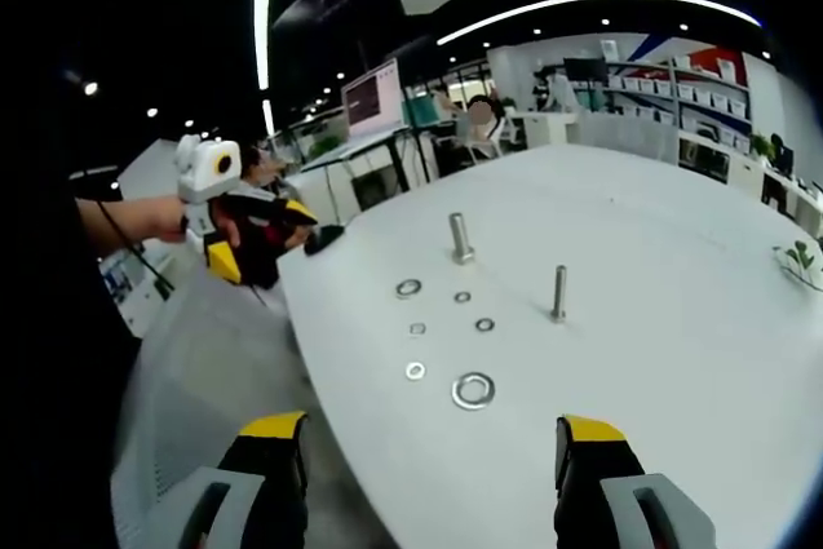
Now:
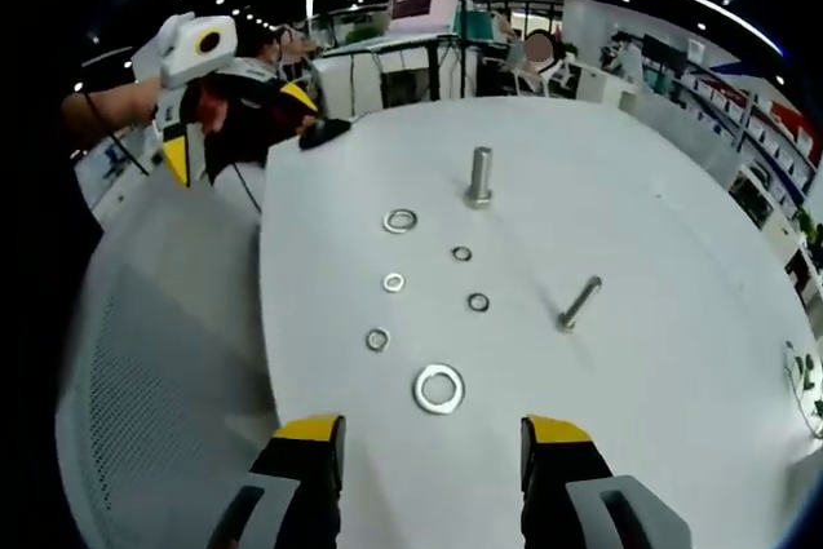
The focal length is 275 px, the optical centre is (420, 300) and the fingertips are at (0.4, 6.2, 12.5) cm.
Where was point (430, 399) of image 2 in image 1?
[468, 400]
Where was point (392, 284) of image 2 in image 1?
[414, 332]
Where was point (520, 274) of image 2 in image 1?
[511, 296]
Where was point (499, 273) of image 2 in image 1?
[496, 301]
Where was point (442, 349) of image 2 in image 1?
[468, 363]
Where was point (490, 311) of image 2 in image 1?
[496, 328]
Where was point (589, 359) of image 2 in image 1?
[586, 333]
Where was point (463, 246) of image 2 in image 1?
[462, 291]
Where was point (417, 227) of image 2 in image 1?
[422, 289]
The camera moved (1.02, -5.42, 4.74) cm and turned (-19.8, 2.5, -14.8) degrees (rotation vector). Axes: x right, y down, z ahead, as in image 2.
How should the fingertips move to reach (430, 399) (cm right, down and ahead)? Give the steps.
In image 1: (468, 400)
Lens distortion: small
Without the rotation = (468, 400) rotated by (19.8, -2.5, 14.8) degrees = (440, 308)
Shift in y = 308 - 399 = -91 px
Pixels from centre = 308 - 300 = 8 px
Depth = (focal length * move down - pixels from centre * move ahead) / shift = (275 * (-5.42) - 8 * 4.74) / (-91) = (-1490.5 - 37.92) / (-91) = -1528.42 / (-91) = 16.8 cm
Right of the camera ≈ 0.7 cm
Down from the camera ≈ 6.3 cm
From the fingertips = (right, down, depth) - fingertips = (0.7, 6.3, 16.8) - (0.4, 6.2, 12.5) = (0.3, 0.1, 4.3) cm
Is that point where the fingertips would close? no
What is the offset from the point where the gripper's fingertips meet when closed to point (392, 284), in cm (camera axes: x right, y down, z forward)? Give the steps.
In image 1: (414, 332)
Lens distortion: small
Without the rotation = (414, 332) rotated by (19.8, -2.5, 14.8) degrees = (406, 232)
Shift in y = 232 - 284 = -52 px
Pixels from centre = 232 - 300 = -68 px
Depth = (focal length * move down - pixels from centre * move ahead) / shift = (275 * (-5.42) - (-68) * 4.74) / (-52) = (-1490.5 - (-322.32)) / (-52) = -1168.18 / (-52) = 22.5 cm
Right of the camera = (x - centre x) * depth / focal length = (392 - 420) * 22.5 / 275 = -2.3 cm
Down from the camera = (y - centre y) * depth / focal length = (284 - 300) * 22.5 / 275 = -1.3 cm
From the fingertips = (right, down, depth) - fingertips = (-2.3, -1.3, 22.5) - (0.4, 6.2, 12.5) = (-2.7, -7.5, 10.0) cm
Is that point where the fingertips would close? no
